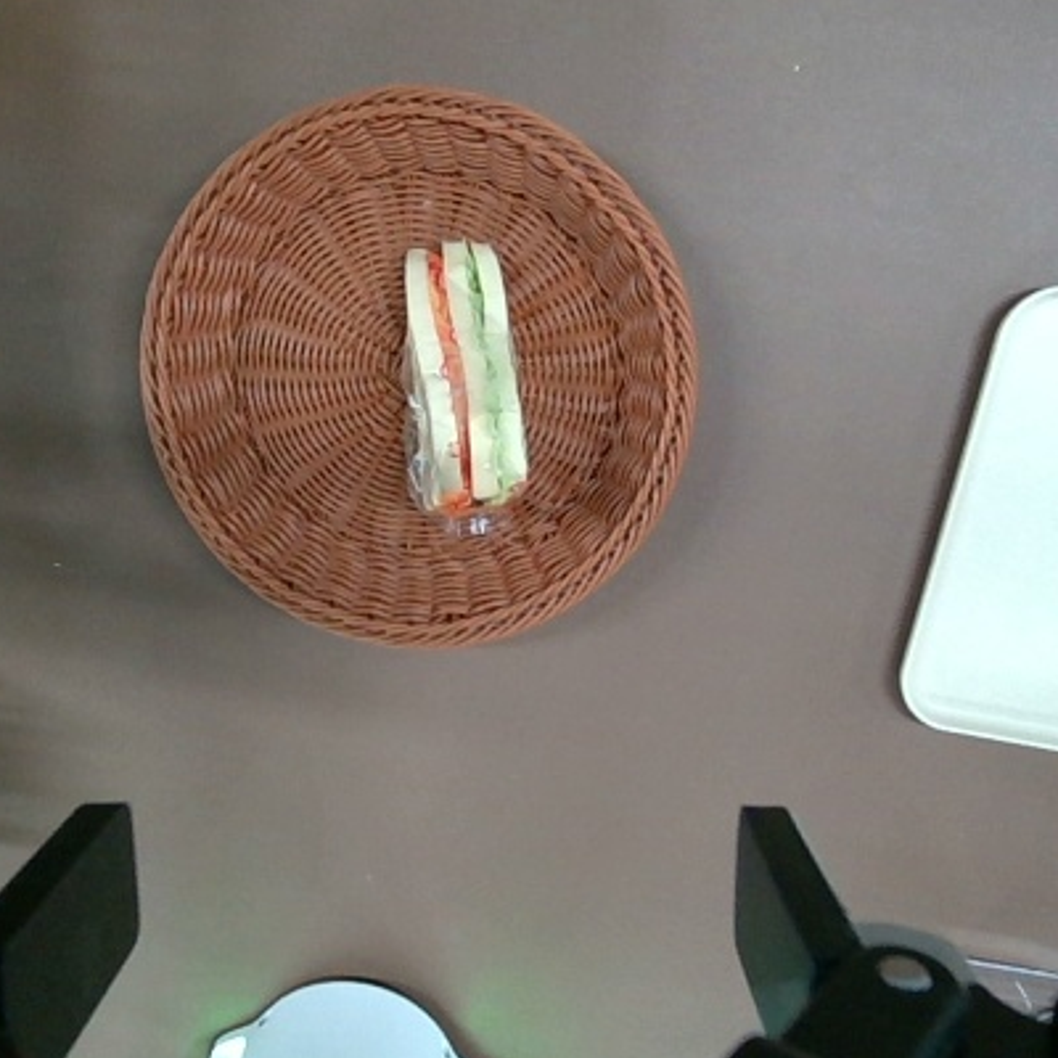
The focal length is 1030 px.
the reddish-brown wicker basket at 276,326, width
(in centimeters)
roughly 28.9 centimeters

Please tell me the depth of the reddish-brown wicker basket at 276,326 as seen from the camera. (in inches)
Roughly 22.8 inches.

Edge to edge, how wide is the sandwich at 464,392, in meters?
Best guess: 0.054 meters.

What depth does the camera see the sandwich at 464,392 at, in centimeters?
The sandwich at 464,392 sits about 50.5 centimeters away.

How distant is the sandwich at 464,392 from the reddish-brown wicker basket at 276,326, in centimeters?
~13.9 centimeters

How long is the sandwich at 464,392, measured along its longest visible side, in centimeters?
13.9 centimeters or so.

